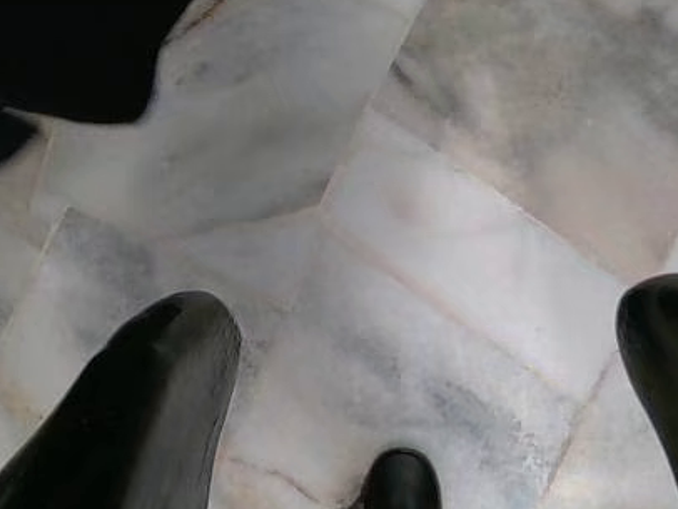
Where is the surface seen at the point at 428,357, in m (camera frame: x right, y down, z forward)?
(0.081, 0.094, 0.611)

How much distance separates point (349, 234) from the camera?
2.086ft

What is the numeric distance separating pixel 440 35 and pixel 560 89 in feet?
0.399

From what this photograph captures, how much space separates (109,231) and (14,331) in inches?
5.50

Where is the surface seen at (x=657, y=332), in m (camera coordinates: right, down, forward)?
(0.043, 0.011, 0.091)

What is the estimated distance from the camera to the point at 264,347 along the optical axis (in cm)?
63.1

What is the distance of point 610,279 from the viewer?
1.972 feet

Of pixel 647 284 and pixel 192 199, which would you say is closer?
pixel 647 284

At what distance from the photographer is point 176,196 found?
664 millimetres

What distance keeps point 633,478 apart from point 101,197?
561 mm

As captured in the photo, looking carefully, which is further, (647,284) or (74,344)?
(74,344)

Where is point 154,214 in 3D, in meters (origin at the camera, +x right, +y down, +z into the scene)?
(-0.182, -0.039, 0.664)

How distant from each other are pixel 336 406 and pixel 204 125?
0.986 feet

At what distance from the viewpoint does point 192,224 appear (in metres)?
0.658

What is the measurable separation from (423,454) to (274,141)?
0.325m

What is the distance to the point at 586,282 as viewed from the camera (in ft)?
1.978

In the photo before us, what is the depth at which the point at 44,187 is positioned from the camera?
0.682 meters

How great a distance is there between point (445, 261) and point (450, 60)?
0.618 ft

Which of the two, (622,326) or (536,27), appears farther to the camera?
(536,27)

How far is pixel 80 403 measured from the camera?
66mm

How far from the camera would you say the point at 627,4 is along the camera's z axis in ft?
2.071
